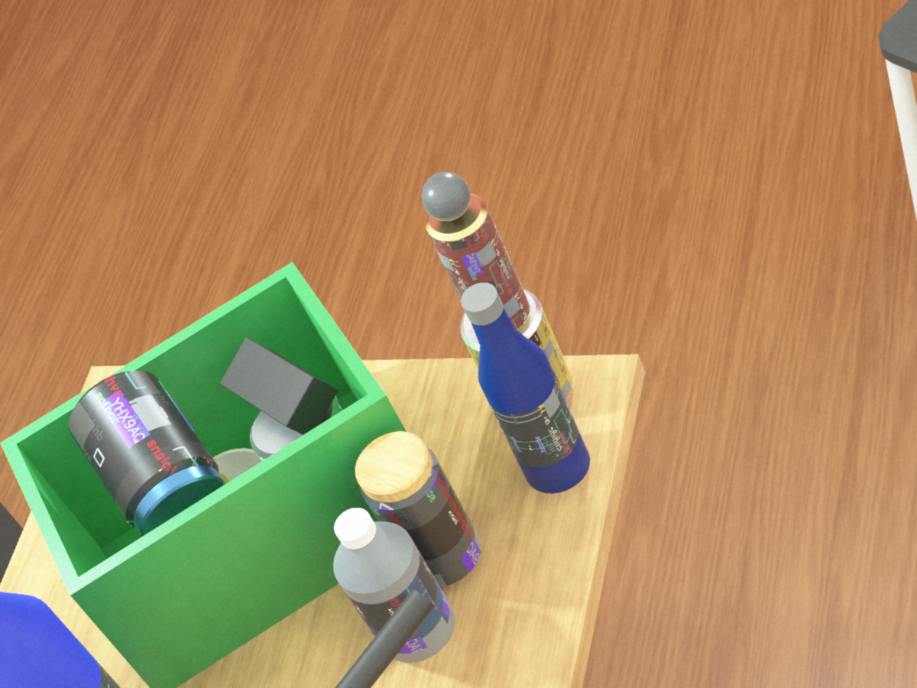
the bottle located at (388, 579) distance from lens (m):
1.5
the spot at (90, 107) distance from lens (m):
3.7
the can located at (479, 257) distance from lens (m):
1.5
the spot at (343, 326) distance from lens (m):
3.1
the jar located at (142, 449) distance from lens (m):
1.5
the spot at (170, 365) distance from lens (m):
1.7
